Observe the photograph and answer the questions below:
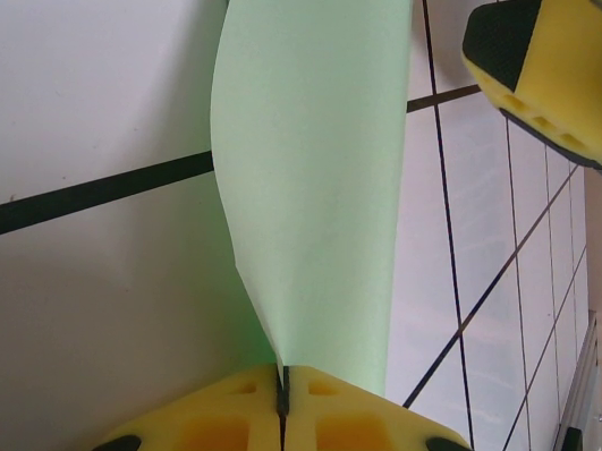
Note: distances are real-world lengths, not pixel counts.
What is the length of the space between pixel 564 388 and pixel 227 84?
447mm

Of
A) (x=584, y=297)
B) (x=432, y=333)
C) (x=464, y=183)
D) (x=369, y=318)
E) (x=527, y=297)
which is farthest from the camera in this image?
(x=584, y=297)

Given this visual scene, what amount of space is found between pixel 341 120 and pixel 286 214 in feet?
0.11

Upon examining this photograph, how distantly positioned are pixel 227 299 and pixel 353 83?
0.07 m

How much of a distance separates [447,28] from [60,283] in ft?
0.58

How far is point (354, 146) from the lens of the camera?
0.12m

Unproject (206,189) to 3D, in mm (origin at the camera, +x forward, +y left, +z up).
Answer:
(88, 19, 7)

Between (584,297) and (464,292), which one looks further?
(584,297)

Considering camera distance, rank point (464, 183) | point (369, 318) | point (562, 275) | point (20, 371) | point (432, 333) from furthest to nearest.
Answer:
point (562, 275) > point (464, 183) > point (432, 333) > point (369, 318) > point (20, 371)

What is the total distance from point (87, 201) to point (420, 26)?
0.463 ft

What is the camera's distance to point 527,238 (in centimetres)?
30.0

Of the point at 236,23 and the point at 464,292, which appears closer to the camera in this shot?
the point at 236,23

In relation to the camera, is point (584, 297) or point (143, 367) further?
point (584, 297)

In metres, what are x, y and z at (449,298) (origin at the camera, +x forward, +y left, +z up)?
(0.191, -0.062, -0.031)

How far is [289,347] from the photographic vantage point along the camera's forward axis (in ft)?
0.33

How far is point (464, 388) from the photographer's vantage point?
0.21 meters

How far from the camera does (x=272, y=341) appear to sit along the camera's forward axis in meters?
0.10

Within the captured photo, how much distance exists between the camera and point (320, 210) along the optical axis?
0.366 feet

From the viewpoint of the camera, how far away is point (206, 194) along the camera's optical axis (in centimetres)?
8.8

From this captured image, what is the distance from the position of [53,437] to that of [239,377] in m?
0.03

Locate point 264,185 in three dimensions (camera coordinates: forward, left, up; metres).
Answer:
(0.097, 0.008, 0.009)

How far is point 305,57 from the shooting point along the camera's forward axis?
0.10 meters

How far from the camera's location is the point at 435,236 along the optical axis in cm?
17.9
